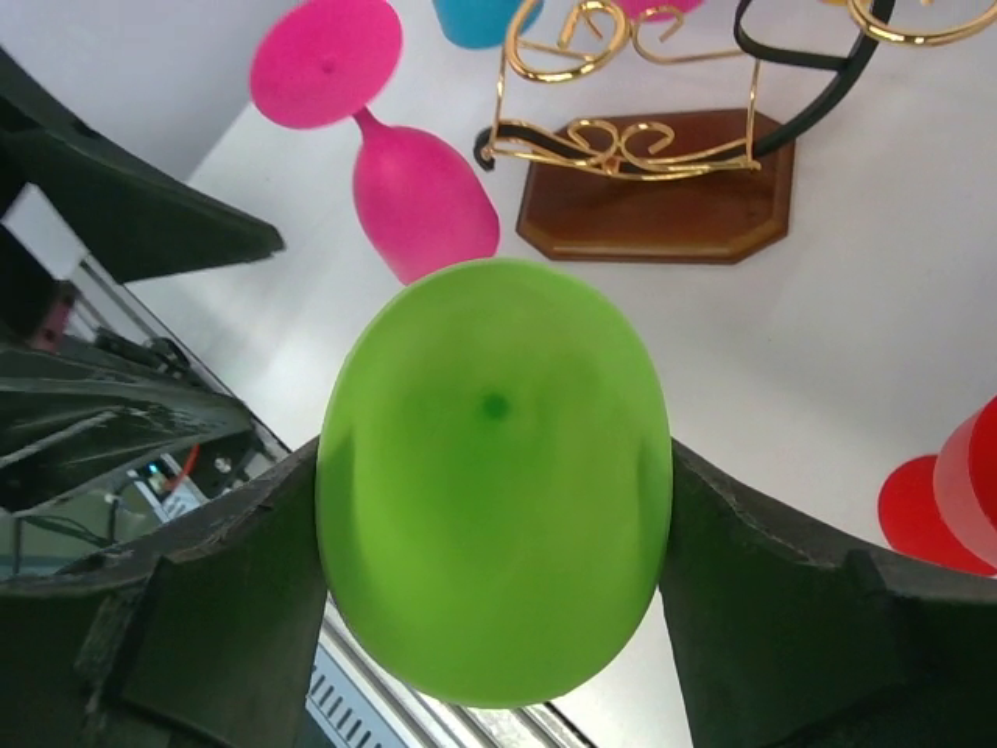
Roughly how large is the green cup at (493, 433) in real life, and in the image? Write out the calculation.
Real size ~ 8.6 cm
Edges: (493, 261), (493, 706)
Size in the image = 706 - 261 = 445 px
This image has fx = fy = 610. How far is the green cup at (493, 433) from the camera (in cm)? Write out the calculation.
Depth = focal length * real size / size in the image = 610 * 8.6 / 445 = 11.8 cm
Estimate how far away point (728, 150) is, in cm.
45.2
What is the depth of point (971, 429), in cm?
23.7
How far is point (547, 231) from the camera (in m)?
0.51
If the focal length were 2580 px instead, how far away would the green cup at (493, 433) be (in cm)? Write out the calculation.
Depth = focal length * real size / size in the image = 2580 * 8.6 / 445 = 49.9 cm
